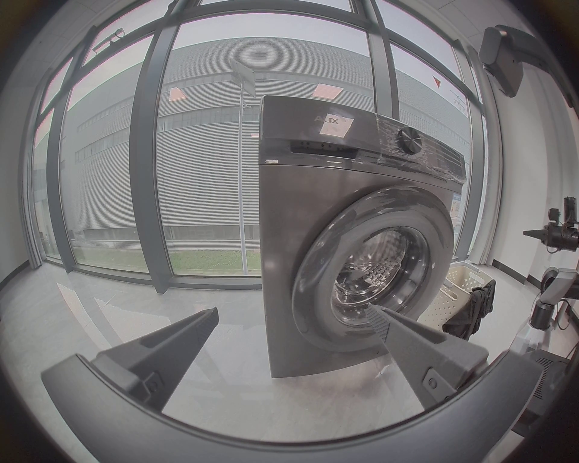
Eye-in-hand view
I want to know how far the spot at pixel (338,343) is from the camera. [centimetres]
39.6
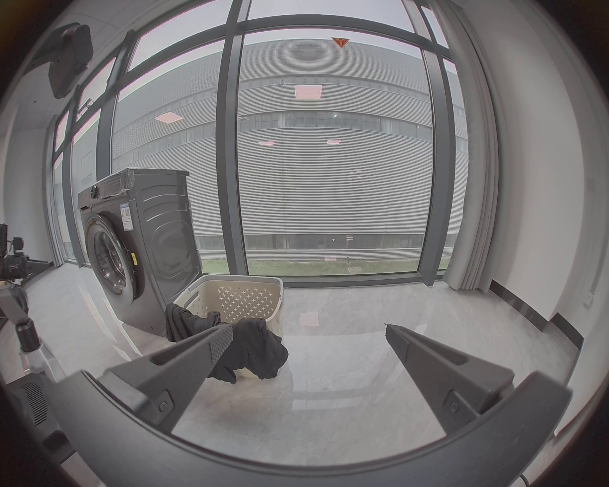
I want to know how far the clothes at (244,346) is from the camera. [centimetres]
40.1
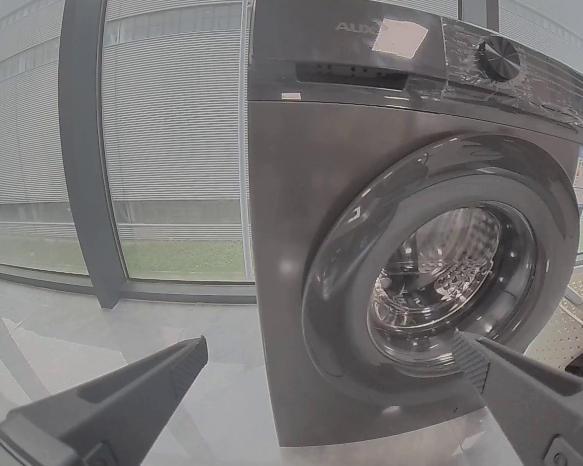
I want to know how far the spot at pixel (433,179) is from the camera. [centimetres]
25.8
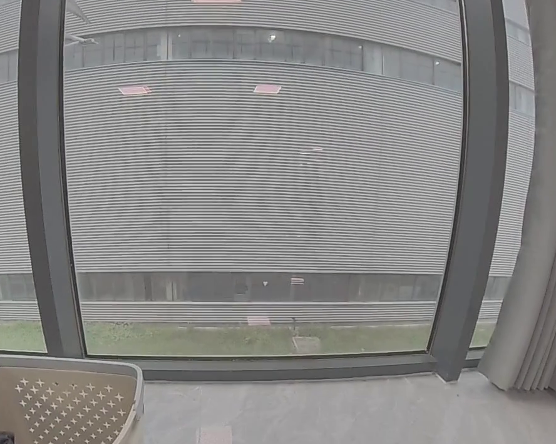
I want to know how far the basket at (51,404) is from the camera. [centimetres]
49.6
